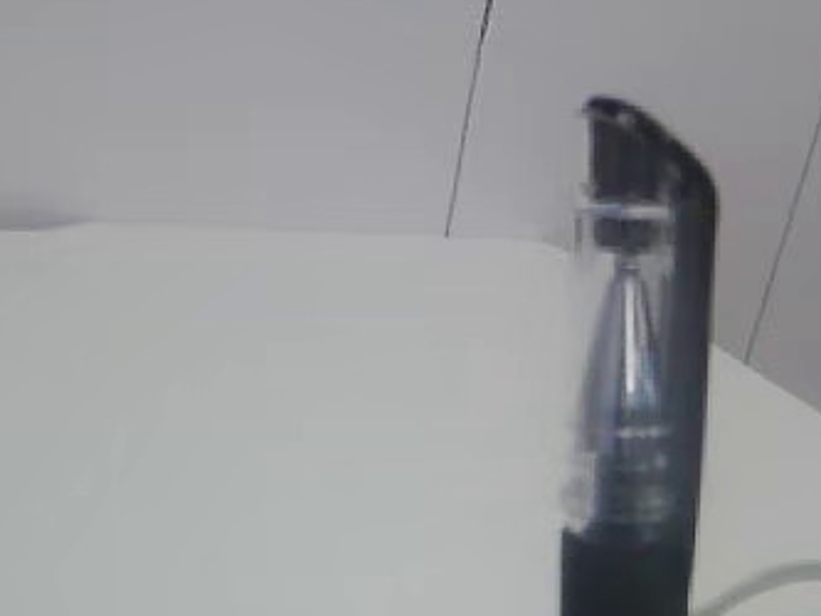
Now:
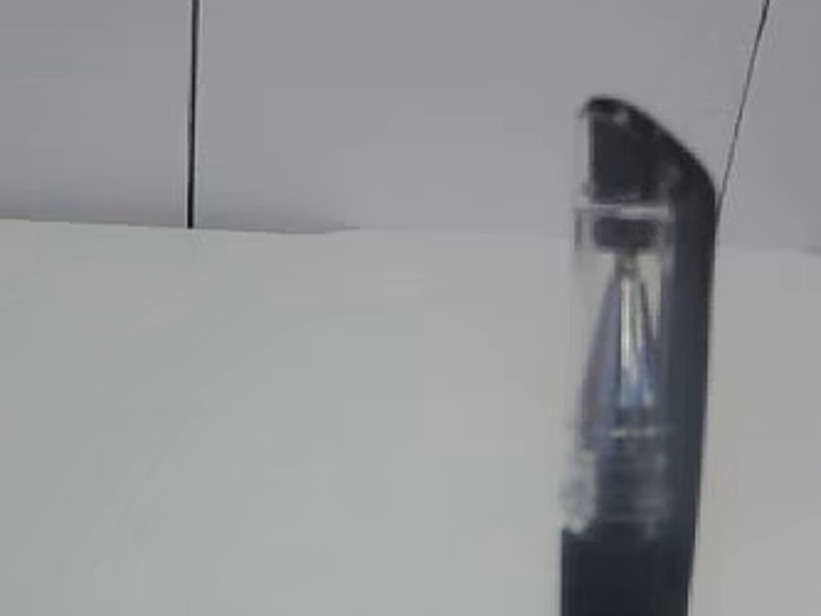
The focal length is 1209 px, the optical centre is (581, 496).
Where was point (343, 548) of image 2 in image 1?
[111, 564]
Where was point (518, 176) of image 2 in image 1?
[254, 168]
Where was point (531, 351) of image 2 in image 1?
[278, 351]
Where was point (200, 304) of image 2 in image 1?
out of view
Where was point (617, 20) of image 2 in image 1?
[347, 21]
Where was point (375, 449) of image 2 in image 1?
[133, 461]
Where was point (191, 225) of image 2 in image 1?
out of view
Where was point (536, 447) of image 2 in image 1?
[289, 452]
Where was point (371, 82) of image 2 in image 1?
[98, 75]
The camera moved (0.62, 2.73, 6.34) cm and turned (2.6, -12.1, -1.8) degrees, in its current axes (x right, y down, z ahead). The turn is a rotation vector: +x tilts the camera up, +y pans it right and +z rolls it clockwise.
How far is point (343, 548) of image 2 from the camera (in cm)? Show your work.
Match in image 1: (111, 564)
Lens distortion: small
Without the rotation = (111, 564) rotated by (-2.6, 12.1, 1.8) degrees = (383, 604)
Shift in y = 604 - 548 = 56 px
Pixels from centre = 604 - 496 = 108 px
Depth = (focal length · move down - pixels from centre · move ahead) / shift = (1209 · 2.73 - 108 · 6.34) / 56 = (3300.57 - 684.72) / 56 = 2615.85 / 56 = 46.7 cm
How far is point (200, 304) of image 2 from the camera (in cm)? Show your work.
Match in image 1: out of view, so can't triangulate
Depth ≈ 67.8 cm
